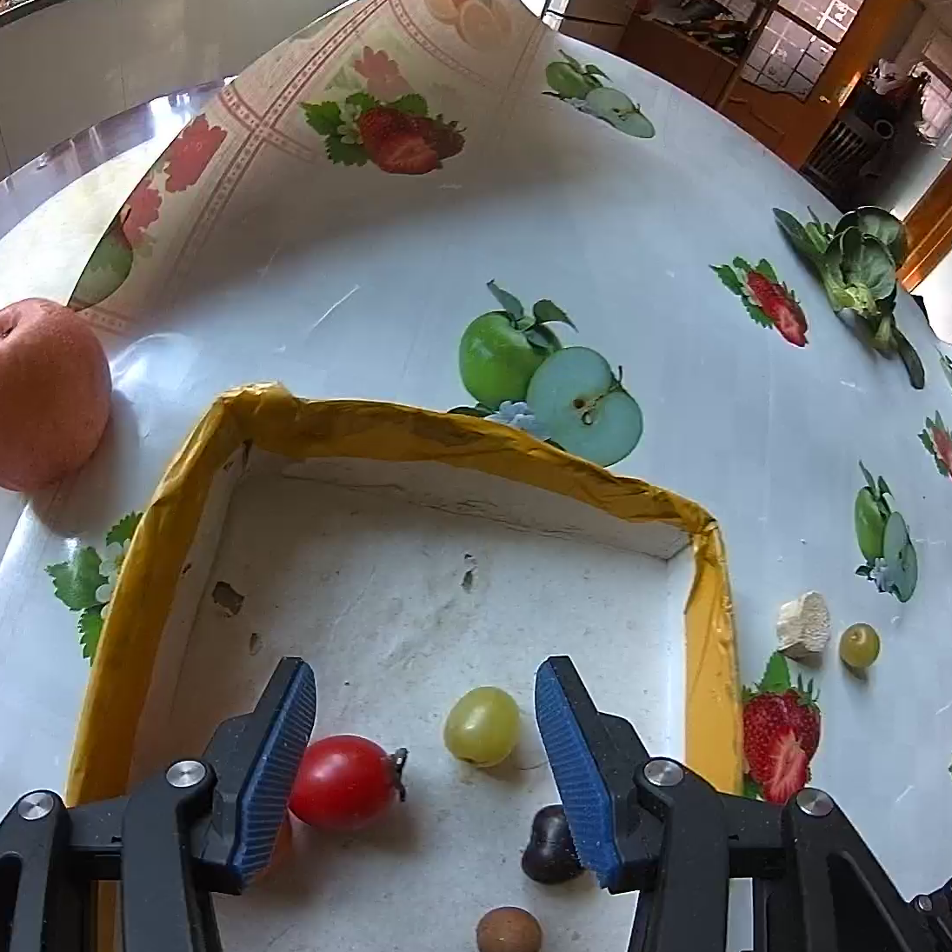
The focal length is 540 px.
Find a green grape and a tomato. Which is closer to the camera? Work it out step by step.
Green grape: pixel (482, 723), depth ≈ 15.8 cm
Tomato: pixel (346, 779), depth ≈ 13.5 cm
Depths: 13.5 < 15.8
Closer: tomato
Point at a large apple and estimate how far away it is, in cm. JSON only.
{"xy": [32, 382], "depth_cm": 14.2}
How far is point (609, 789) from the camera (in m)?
0.074
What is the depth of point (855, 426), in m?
0.265
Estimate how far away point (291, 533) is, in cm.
18.5
